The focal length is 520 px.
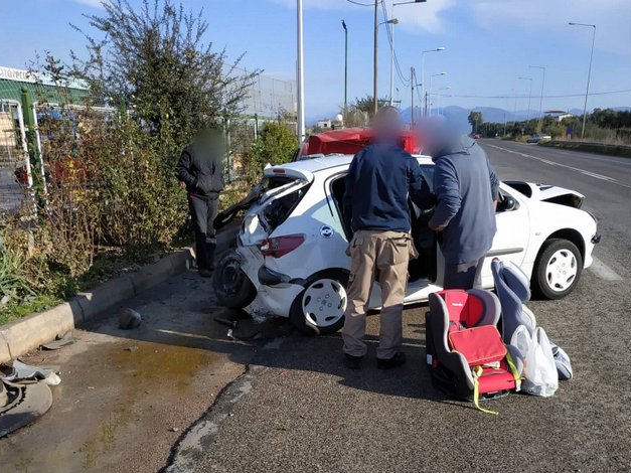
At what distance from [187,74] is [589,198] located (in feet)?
32.1

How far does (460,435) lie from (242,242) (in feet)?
8.62

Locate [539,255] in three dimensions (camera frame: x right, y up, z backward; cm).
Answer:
(228, -19, -527)

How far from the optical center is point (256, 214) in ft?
16.0

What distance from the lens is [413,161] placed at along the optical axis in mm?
3942

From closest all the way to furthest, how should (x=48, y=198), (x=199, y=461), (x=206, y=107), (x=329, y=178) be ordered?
(x=199, y=461) < (x=329, y=178) < (x=48, y=198) < (x=206, y=107)

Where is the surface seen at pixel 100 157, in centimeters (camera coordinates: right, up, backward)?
(-258, 94, -618)

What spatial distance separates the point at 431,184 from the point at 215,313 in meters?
2.58

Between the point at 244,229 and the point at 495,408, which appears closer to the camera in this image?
the point at 495,408

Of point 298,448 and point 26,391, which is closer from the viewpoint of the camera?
point 298,448

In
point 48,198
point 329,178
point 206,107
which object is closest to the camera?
point 329,178

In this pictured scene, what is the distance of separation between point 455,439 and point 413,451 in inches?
11.3

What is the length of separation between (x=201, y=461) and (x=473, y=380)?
1.77m

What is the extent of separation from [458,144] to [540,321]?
1.97m

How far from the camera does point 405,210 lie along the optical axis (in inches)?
154

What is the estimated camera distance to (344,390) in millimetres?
3719

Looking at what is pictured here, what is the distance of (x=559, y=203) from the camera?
225 inches

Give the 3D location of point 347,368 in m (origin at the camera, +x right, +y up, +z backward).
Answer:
(0.25, -1.04, -4.06)

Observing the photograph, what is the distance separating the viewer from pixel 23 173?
5834mm

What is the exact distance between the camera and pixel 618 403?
340cm

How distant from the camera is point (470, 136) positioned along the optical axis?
13.7 feet

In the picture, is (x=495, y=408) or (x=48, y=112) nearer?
(x=495, y=408)

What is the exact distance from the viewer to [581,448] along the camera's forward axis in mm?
2946
